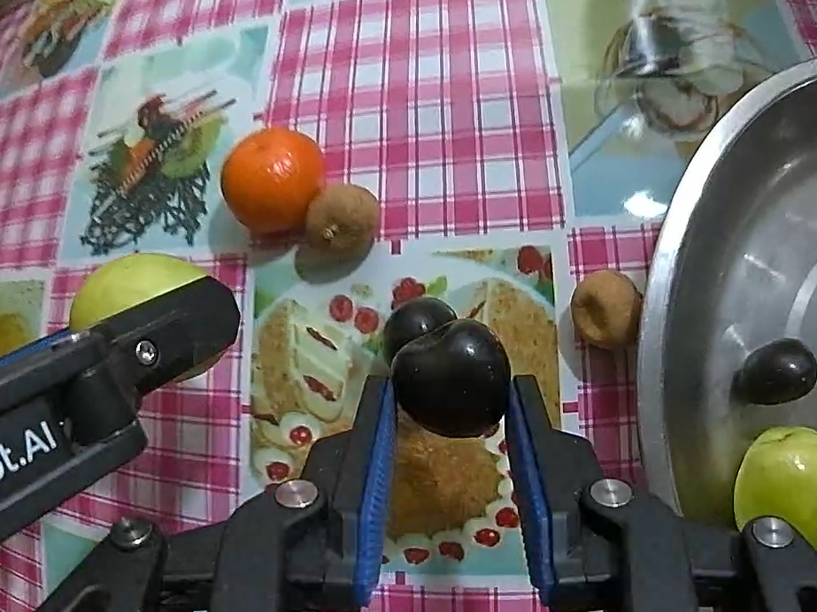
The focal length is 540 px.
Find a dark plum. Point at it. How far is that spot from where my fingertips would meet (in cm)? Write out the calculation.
Where the fingertips would meet: at (449, 402), depth ≈ 12.9 cm
Dark plum: at (452, 377), depth ≈ 11.1 cm
Forward = object depth - fingertip depth = 11.1 - 12.9 = -1.8 cm
Right of the fingertips ≈ 0.1 cm
Down from the fingertips ≈ -1.1 cm
Straight-line distance = √(forward² + right² + down²) = √((-1.8)² + 0.1² + (-1.1)²) = 2.1 cm
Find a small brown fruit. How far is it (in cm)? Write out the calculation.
Pixel: (605, 309)
Edges: (605, 270), (605, 349)
Apparent span = 349 - 270 = 79 px
Physical span ≈ 2.4 cm
Distance = focal length · physical span / apparent span = 540 · 2.4 / 79 = 16.4 cm
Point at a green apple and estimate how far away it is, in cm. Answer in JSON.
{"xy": [793, 487], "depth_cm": 12.0}
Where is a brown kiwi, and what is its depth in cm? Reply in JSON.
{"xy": [342, 216], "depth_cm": 17.7}
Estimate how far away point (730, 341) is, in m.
0.165
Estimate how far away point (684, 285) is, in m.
0.150
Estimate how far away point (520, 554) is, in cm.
15.8
